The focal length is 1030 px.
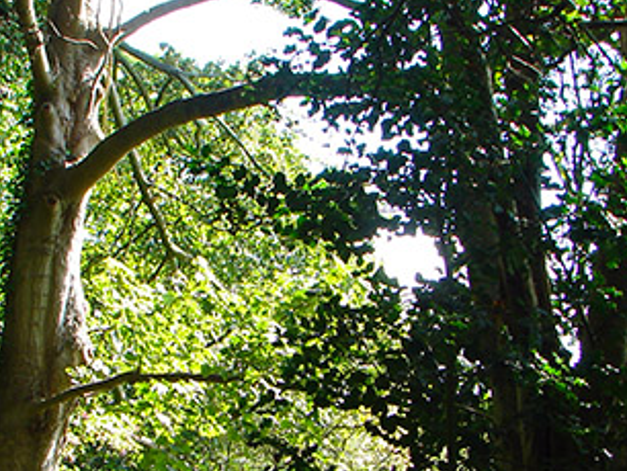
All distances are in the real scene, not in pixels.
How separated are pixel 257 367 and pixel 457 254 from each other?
4387mm

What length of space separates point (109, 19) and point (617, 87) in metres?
6.32

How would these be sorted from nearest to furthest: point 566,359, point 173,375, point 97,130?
point 566,359 → point 173,375 → point 97,130

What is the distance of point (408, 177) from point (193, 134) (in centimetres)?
767

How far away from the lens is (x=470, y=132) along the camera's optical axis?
3.74 meters

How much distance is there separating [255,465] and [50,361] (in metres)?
7.09

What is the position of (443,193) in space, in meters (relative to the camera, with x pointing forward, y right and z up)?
(3.80, 0.46, 0.15)

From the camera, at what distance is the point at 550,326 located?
381 cm

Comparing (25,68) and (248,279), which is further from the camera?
(248,279)

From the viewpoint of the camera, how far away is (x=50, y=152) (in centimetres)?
813

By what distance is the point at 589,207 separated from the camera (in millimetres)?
3538

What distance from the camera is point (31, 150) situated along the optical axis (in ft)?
27.3

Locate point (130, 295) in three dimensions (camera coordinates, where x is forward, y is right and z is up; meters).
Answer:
(9.72, -1.77, -0.58)

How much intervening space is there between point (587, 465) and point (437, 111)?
52.5 inches

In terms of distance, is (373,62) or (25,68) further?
(25,68)

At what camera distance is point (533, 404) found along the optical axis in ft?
12.0

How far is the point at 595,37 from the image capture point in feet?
13.4

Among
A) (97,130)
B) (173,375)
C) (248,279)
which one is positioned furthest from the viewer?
(248,279)

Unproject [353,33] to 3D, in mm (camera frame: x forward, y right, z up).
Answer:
(3960, 140, 757)

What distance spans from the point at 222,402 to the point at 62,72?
314cm

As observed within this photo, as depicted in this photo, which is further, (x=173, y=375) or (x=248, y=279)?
(x=248, y=279)

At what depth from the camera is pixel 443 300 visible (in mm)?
3724

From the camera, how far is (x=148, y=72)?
41.2ft
